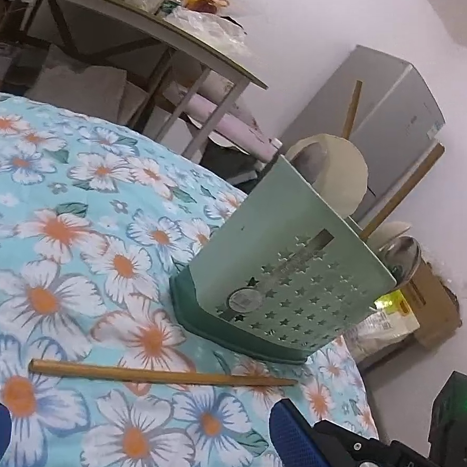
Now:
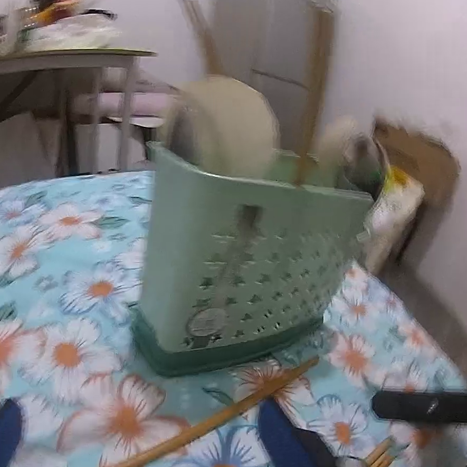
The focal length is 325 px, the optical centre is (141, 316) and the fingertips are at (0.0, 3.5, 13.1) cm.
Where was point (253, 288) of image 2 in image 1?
[290, 294]
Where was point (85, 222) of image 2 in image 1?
[162, 183]
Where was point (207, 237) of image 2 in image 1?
[289, 236]
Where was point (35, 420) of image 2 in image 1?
[81, 299]
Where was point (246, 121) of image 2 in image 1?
[349, 181]
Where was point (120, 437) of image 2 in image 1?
[142, 350]
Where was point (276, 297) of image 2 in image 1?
[297, 312]
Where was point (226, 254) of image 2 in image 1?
[293, 255]
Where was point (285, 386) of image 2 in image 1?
[268, 386]
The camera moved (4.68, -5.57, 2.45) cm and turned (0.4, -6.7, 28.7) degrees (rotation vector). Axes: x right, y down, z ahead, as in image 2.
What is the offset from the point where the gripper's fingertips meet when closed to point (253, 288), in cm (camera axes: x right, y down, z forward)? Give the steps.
Match in image 1: (290, 294)
Lens distortion: too large to triangulate
Depth by eye ≈ 18.4 cm
Right of the camera ≈ 6.7 cm
Down from the camera ≈ -1.6 cm
From the fingertips = (right, down, depth) - fingertips = (6.7, -1.6, 18.4) - (0.0, 3.5, 13.1) = (6.7, -5.1, 5.3) cm
Between the fingers? no
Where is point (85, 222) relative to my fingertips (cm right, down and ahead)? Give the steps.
Match in image 1: (162, 183)
Lens distortion: small
Corrected for the turn = (162, 183) rotated by (-0.4, 6.7, -28.7) degrees = (133, 182)
Disparity in x = 133 - 85 = 48 px
Pixels from centre = 133 - 141 = -8 px
Depth = (focal length * move right - pixels from centre * move ahead) / disparity = (325 * 4.68 - (-8) * 2.45) / 48 = (1521 - (-19.6)) / 48 = 1540.6 / 48 = 32.1 cm
Right of the camera ≈ -5.7 cm
Down from the camera ≈ -9.6 cm
From the fingertips = (right, down, depth) - fingertips = (-5.7, -9.6, 32.1) - (0.0, 3.5, 13.1) = (-5.7, -13.1, 19.0) cm
Between the fingers? no
